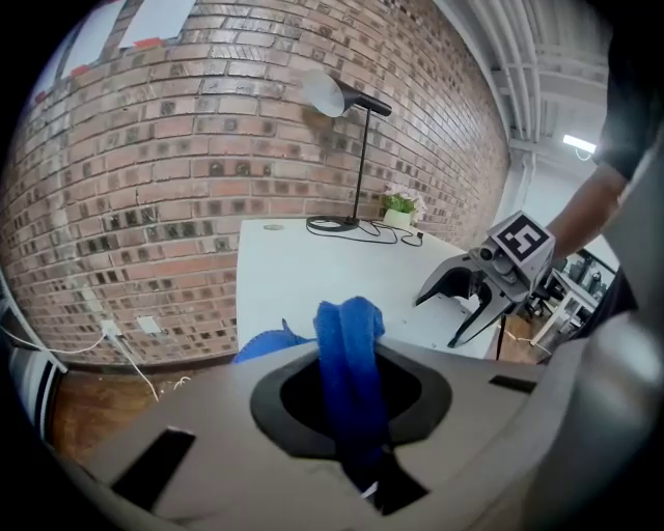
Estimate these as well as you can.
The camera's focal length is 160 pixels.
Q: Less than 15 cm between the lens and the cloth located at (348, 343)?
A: yes
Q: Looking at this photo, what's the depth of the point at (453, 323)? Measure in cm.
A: 15.5 cm
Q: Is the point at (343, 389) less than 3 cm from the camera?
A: no
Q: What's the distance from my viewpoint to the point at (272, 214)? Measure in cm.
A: 49.0 cm
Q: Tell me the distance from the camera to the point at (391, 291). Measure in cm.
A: 25.6 cm
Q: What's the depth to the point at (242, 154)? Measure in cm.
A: 35.3 cm
